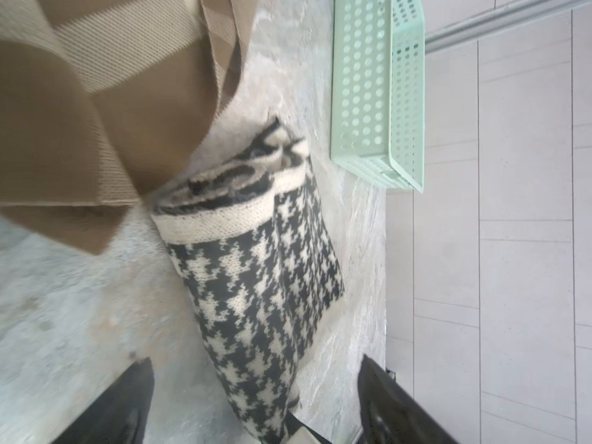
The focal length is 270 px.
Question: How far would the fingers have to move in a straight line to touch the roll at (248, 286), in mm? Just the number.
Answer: 70

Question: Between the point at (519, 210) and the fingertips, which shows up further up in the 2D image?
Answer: the point at (519, 210)

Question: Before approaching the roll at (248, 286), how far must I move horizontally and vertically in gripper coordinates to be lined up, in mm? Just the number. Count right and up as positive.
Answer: [-7, -27]

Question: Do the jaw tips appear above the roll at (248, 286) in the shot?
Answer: no

